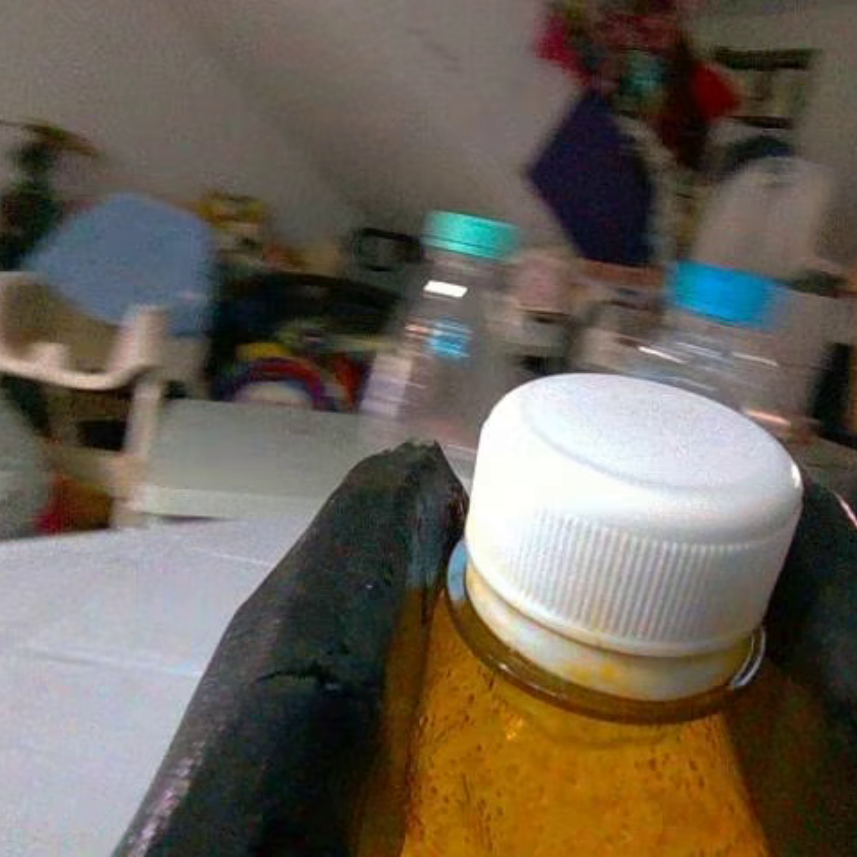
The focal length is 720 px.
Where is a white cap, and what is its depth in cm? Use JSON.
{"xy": [636, 506], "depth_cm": 5.8}
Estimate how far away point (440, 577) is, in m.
0.073
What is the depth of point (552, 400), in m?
0.071
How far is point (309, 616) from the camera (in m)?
0.058
